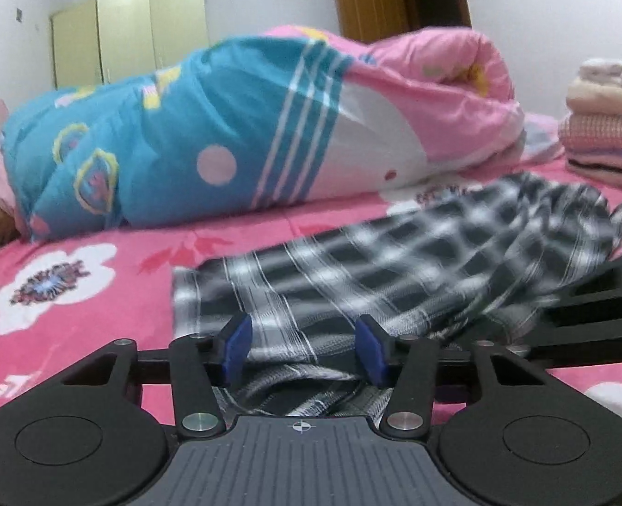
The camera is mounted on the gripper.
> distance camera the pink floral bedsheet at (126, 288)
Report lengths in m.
Close to 0.342 m.
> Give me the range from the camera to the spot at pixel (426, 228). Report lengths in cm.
Depth: 34.0 cm.
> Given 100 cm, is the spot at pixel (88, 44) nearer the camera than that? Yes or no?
no
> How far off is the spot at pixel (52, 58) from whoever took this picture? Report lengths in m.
That's 1.452 m.
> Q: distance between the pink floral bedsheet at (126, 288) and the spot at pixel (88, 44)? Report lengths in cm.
roughly 206.0 cm
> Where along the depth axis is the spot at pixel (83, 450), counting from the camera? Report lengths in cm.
Maybe 4.2 cm.
